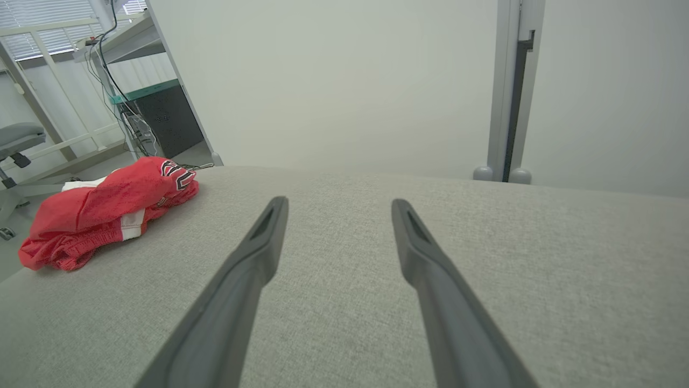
Subtracting the depth of pixel [448, 23] from that of pixel [279, 41] gives 18.3 centimeters.
The depth of pixel [82, 288] is 27.3 centimeters.
From where the picture was taken, pixel [486, 232] is about 23.2 centimeters away.
In this image, the depth of pixel [547, 264] is roughly 19.1 centimeters.
